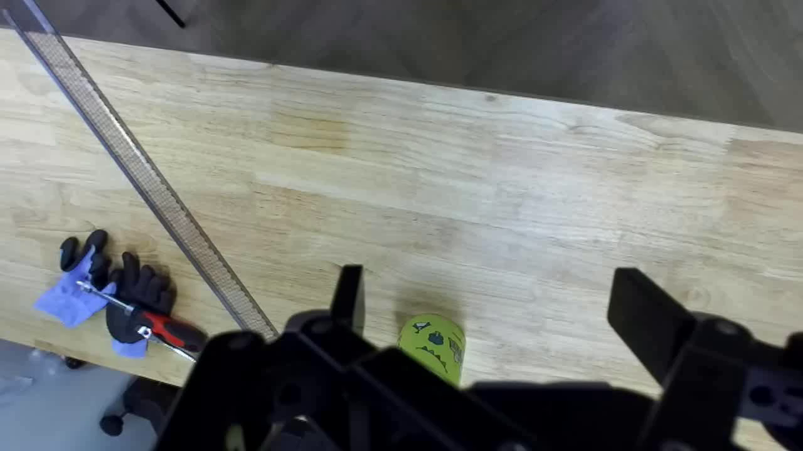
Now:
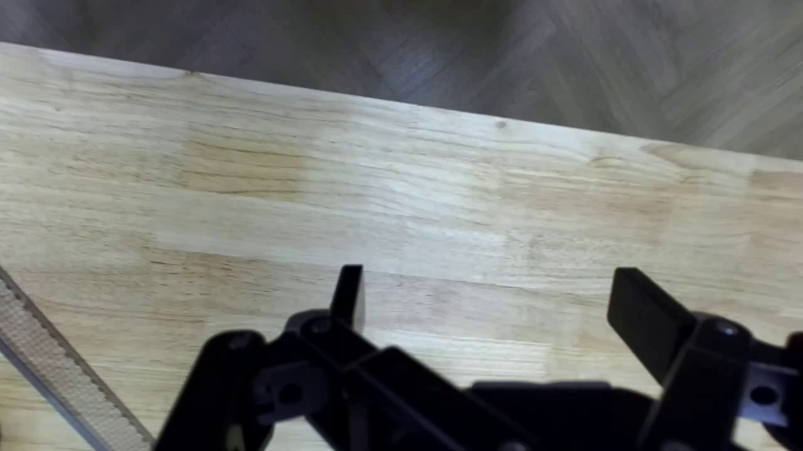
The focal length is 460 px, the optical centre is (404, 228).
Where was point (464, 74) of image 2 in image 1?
[565, 19]
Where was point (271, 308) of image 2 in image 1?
[328, 229]
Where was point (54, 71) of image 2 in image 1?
[195, 66]
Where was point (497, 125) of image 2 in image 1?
[487, 99]
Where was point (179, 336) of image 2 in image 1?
[271, 242]
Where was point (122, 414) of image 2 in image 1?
[240, 289]
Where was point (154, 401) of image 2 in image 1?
[259, 283]
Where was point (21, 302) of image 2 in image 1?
[184, 212]
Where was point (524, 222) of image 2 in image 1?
[512, 177]
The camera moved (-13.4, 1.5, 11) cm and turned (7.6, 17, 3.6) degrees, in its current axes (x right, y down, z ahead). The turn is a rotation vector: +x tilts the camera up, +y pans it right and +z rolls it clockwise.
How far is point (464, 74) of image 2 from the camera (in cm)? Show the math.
In image 1: (565, 19)
Lens distortion: small
With the camera's turn undone = (565, 19) rotated by (-7.6, -17, -3.6) degrees = (408, 93)
Shift in x = 408 - 464 = -56 px
Pixels from centre = 408 - 404 = 4 px
Depth = (focal length * move right - pixels from centre * move ahead) / shift = (460 * (-13.4) - 4 * 11) / (-56) = (-6164 - 44) / (-56) = -6208 / (-56) = 110.9 cm
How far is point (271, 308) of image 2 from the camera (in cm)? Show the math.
In image 1: (328, 229)
Lens distortion: small
With the camera's turn undone = (328, 229) rotated by (-7.6, -17, -3.6) degrees = (176, 304)
Shift in x = 176 - 271 = -95 px
Pixels from centre = 176 - 404 = -228 px
Depth = (focal length * move right - pixels from centre * move ahead) / shift = (460 * (-13.4) - (-228) * 11) / (-95) = (-6164 - (-2508)) / (-95) = -3656 / (-95) = 38.5 cm
